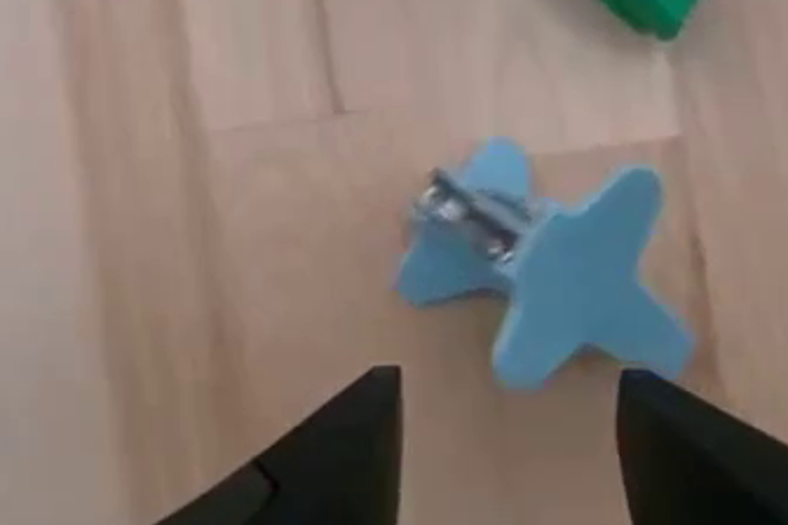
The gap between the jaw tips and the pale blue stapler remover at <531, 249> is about 23 millimeters.
